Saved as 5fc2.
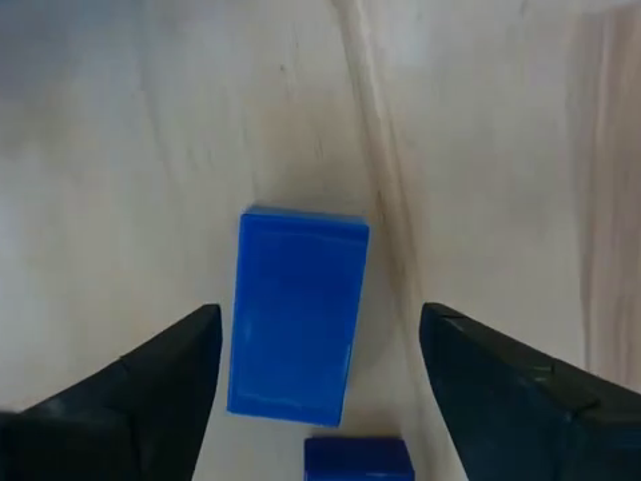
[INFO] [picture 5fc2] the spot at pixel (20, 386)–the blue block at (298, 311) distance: 10 centimetres
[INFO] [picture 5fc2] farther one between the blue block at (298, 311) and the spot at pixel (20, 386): The spot at pixel (20, 386)
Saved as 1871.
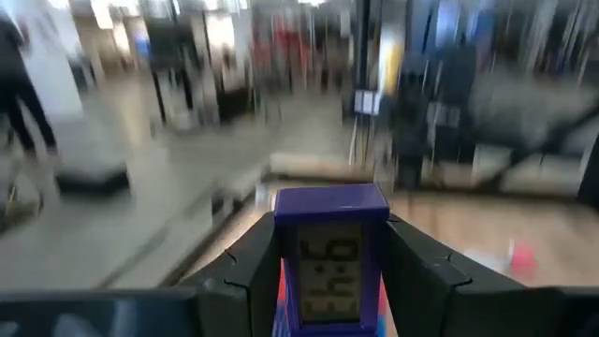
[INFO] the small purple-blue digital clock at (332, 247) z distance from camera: 9 centimetres
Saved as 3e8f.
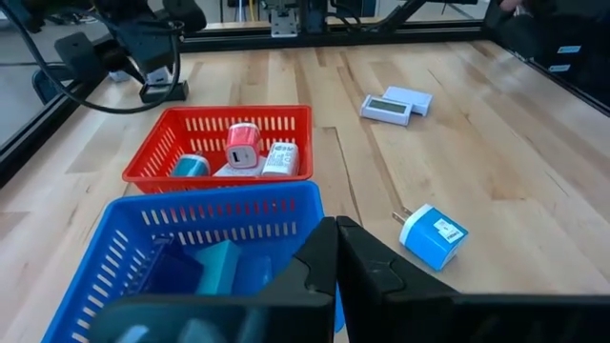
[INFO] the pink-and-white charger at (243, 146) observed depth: 28 centimetres
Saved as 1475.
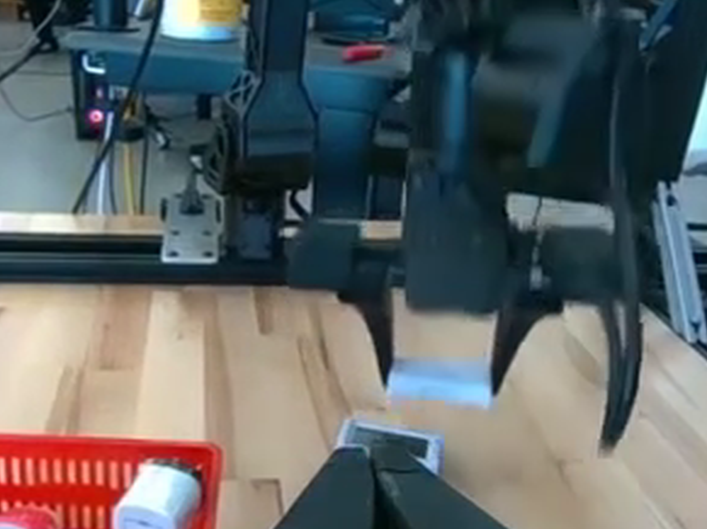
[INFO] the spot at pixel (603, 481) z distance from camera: 49 centimetres
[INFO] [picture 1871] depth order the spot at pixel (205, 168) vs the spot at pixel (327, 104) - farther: The spot at pixel (327, 104)
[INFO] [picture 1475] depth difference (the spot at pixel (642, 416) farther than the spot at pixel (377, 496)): 47 centimetres
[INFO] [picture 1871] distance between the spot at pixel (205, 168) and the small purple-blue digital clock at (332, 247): 297 centimetres
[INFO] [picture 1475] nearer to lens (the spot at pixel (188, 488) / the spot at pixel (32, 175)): The spot at pixel (188, 488)
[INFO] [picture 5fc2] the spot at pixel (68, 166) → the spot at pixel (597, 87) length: 15 centimetres
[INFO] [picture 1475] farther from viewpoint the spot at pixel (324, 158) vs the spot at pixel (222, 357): The spot at pixel (324, 158)
